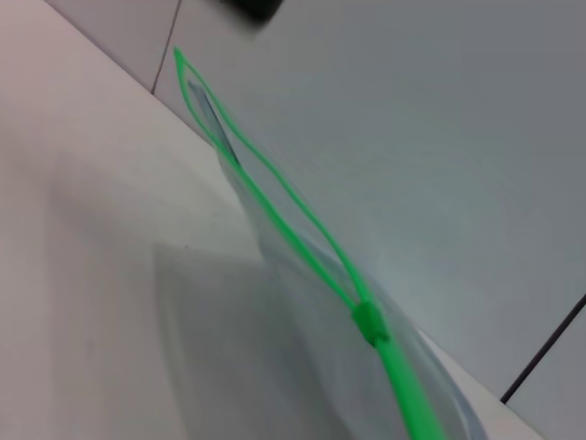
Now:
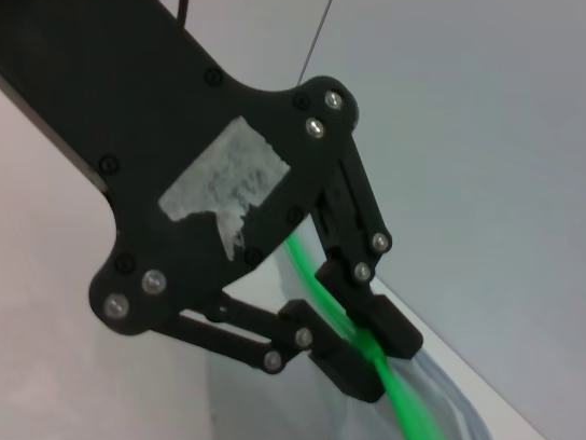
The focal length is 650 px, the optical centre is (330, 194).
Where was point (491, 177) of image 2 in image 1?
[381, 87]
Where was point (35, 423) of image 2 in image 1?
out of view
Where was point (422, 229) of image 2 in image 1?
[316, 146]
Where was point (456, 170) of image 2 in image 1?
[346, 82]
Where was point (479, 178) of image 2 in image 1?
[370, 89]
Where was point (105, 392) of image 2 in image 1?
out of view
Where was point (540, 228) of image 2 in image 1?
[429, 136]
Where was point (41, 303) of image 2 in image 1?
out of view
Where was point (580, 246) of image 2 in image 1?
[467, 152]
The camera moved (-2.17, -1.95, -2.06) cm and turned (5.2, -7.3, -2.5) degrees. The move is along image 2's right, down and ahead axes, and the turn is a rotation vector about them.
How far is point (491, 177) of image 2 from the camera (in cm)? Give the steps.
In image 1: (381, 87)
Lens distortion: small
Without the rotation = (381, 87) rotated by (-5.2, 7.3, 2.5) degrees = (468, 150)
Parallax in y = 150 - 177 = -27 px
Pixels from centre = 150 - 194 = -44 px
Depth = (focal length * move down - pixels from centre * move ahead) / parallax = (650 * (-1.95) - (-44) * (-2.06)) / (-27) = (-1267.5 - 90.64) / (-27) = -1358.14 / (-27) = 50.3 cm
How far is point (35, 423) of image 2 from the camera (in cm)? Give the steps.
In image 1: out of view, so can't triangulate
Depth by eye: about 34.2 cm
